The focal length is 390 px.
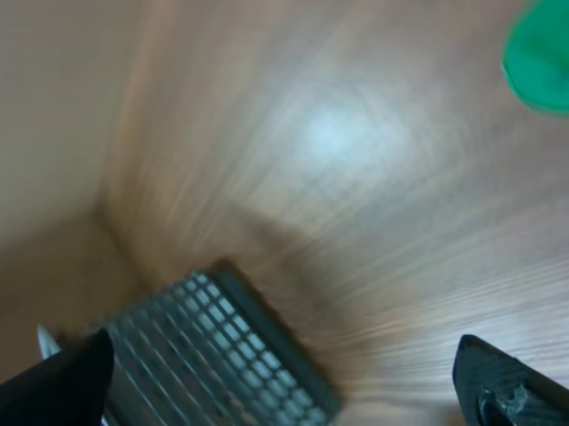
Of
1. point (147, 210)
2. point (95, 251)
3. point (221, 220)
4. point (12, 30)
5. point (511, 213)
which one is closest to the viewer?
point (511, 213)

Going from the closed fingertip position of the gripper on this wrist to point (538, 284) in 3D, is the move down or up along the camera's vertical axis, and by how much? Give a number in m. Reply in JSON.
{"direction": "down", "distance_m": 0.028}

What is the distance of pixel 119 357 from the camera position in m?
0.50

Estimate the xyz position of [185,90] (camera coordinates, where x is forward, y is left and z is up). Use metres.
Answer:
(0.541, 0.140, 0.173)

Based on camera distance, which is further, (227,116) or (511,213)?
(227,116)

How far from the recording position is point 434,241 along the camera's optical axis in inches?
15.11

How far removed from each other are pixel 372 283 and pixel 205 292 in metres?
0.28

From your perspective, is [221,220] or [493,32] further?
[221,220]

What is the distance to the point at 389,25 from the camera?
326 millimetres

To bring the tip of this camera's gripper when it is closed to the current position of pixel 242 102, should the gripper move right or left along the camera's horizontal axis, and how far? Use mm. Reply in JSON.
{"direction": "left", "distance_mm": 52}

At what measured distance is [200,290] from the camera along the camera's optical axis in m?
0.61

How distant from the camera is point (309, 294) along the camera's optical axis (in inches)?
21.53

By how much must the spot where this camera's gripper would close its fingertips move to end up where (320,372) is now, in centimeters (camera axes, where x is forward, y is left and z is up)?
(51.7, -5.8, -22.0)

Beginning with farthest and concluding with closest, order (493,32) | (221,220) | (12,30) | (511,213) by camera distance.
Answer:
(221,220)
(12,30)
(511,213)
(493,32)

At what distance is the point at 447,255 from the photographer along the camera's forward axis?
0.38 m

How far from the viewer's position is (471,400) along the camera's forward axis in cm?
8.7

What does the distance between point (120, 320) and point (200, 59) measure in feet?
1.21

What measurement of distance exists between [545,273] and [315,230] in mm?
246

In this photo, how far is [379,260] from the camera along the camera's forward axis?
0.44m

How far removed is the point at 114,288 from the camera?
3.057 feet

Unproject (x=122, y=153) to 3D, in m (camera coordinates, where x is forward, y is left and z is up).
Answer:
(0.743, 0.314, 0.116)

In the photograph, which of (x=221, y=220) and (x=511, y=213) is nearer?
(x=511, y=213)

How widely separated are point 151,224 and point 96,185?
0.574 feet

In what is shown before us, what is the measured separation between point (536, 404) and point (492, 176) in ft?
0.97

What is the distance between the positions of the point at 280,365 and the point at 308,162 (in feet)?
1.09

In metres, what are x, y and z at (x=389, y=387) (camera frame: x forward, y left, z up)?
(0.520, -0.142, -0.237)

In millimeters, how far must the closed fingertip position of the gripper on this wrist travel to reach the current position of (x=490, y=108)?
290
